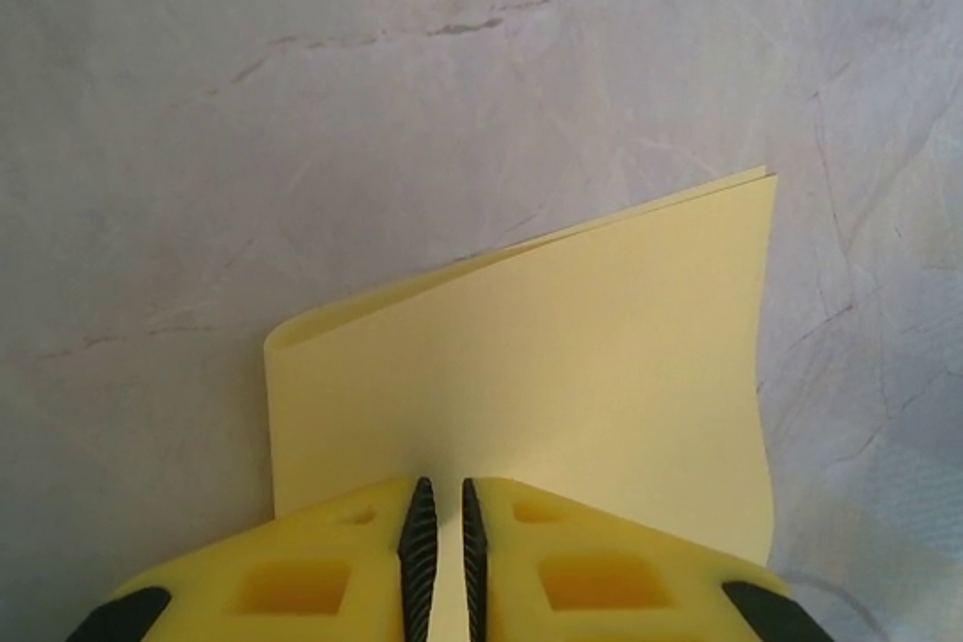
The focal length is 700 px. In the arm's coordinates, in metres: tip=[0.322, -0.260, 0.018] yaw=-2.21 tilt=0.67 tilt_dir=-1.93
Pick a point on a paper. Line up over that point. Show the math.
Paper: at (575, 362)
Where the gripper would land: (432, 506)
Gap right in the picture ≈ 0.026 m
Gap up in the picture ≈ 0.015 m
Picture right, in the arm's axes = (cos(yaw), sin(yaw)) = (cos(-2.21), sin(-2.21)) = (-0.597, -0.803)
Picture up, in the arm's axes = (-sin(yaw), cos(yaw)) = (0.803, -0.597)
Move = gap right * picture right + gap up * picture up = 0.026 * (-0.597, -0.803) + 0.015 * (0.803, -0.597) = (-0.003, -0.030) m
Target = tip + move = (0.322, -0.260) + (-0.003, -0.030) = (0.319, -0.290) m
Distance to move = sqrt((-0.003)^2 + (-0.030)^2) = 0.030 m
Lined up already (within 0.02 m)? 0.030 >= 0.02, so no
